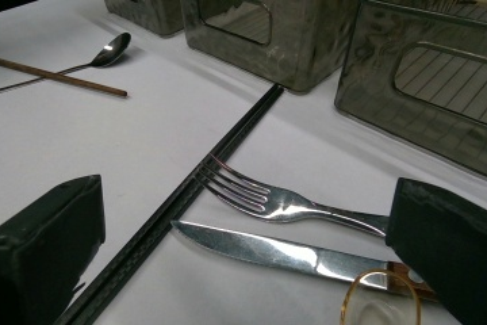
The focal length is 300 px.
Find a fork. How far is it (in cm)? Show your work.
Position in the image: (268, 202)
Edge pixels: (197, 173), (377, 236)
Apparent size = sqrt((377 - 197)^2 + (236 - 173)^2) = 191 px
Actual size: about 10.6 cm
Depth = focal length * actual size / apparent size = 300 * 10.6 / 191 = 16.6 cm
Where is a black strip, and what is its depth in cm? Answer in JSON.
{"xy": [96, 297], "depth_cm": 14.2}
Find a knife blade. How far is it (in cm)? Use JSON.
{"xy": [265, 251], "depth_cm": 14.6}
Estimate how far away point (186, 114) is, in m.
0.232
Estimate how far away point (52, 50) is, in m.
0.344
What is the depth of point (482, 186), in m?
0.161
